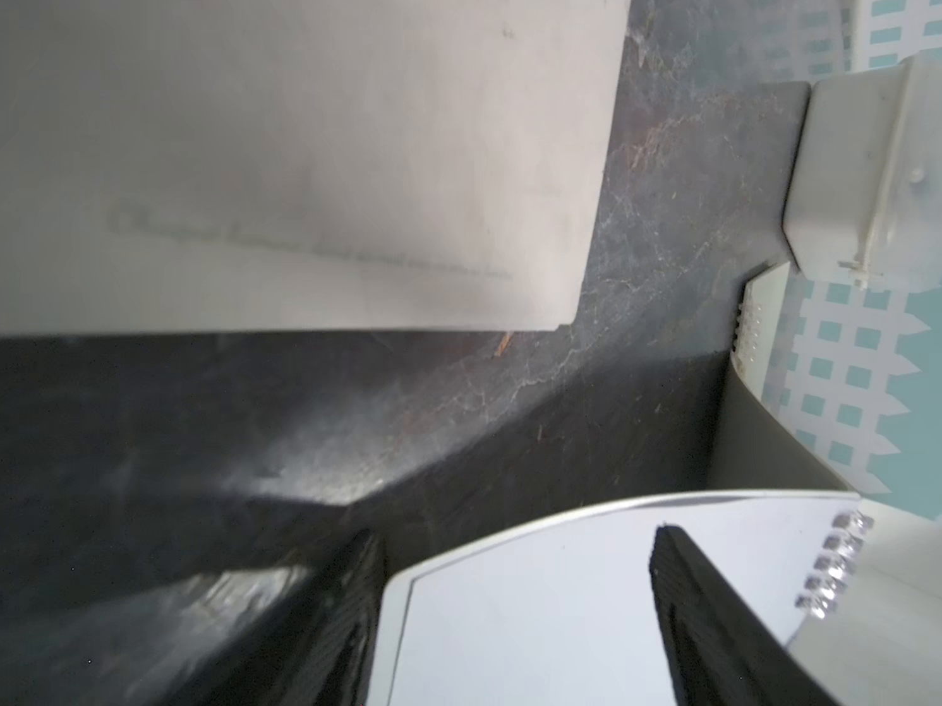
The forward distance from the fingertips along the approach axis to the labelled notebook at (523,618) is 1.3 cm.
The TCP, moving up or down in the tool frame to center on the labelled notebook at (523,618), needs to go 4.5 cm down.
